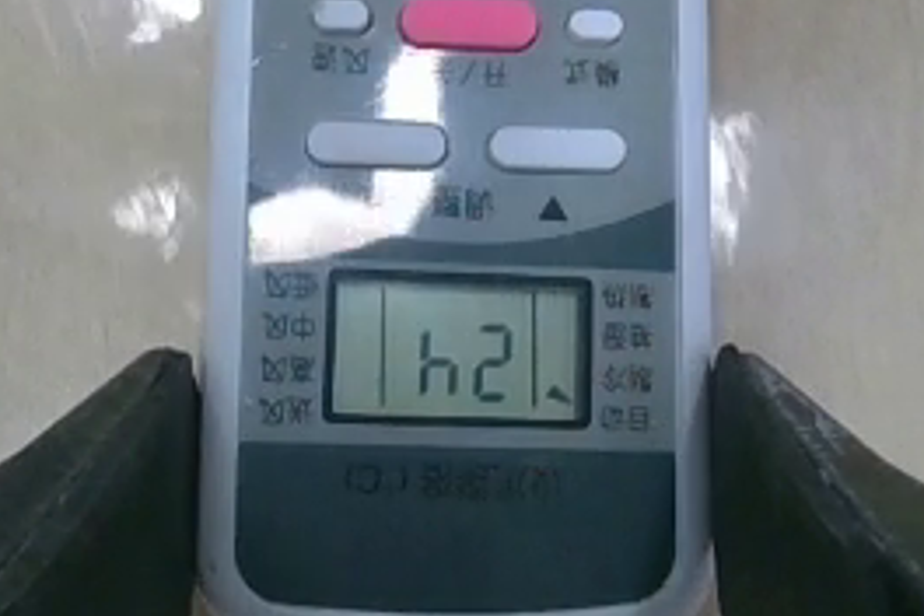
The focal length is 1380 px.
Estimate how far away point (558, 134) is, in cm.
14.4
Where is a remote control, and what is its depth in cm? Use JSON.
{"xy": [463, 57], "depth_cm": 14.4}
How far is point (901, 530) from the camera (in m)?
0.09
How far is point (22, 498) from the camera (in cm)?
10.0
